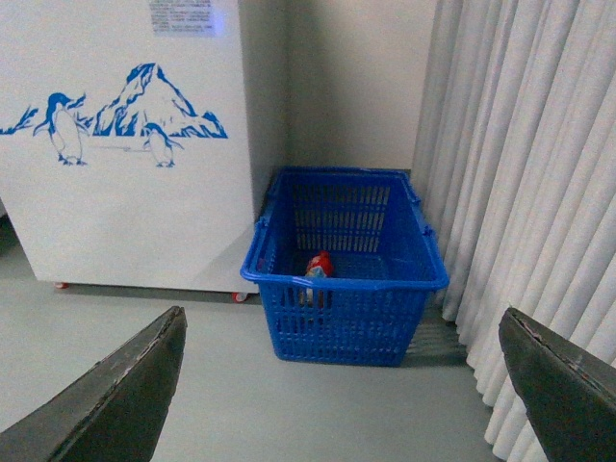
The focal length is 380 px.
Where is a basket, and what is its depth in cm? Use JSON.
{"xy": [338, 328], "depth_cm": 72.8}
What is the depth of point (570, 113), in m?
0.432
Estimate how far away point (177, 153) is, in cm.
69.5
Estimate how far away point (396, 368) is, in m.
0.778
